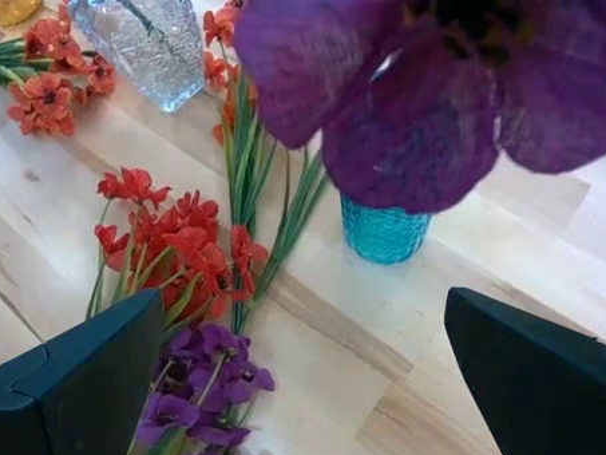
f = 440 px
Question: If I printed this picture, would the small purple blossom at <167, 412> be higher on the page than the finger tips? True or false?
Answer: False.

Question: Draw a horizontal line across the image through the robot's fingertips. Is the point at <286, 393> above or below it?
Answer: The point at <286, 393> appears below the robot's fingertips in the image.

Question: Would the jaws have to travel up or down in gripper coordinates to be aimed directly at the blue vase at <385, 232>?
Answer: It's down.

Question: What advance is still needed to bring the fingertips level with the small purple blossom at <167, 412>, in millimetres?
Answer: 100 mm ahead.

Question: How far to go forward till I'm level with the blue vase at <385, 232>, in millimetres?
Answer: Roughly 128 mm.

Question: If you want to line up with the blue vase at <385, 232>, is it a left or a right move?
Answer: My answer: right.

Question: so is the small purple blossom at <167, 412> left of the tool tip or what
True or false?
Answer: true

